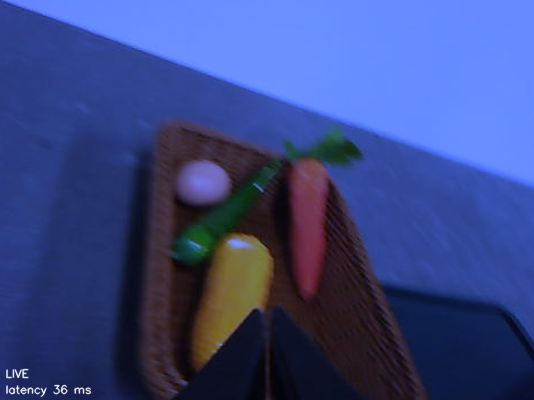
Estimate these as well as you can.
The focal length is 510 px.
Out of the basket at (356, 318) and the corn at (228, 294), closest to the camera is the corn.
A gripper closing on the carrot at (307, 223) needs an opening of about 3.4 cm.
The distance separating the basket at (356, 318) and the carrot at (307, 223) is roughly 10.3 cm.
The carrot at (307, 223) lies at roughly 48.0 cm from the camera.
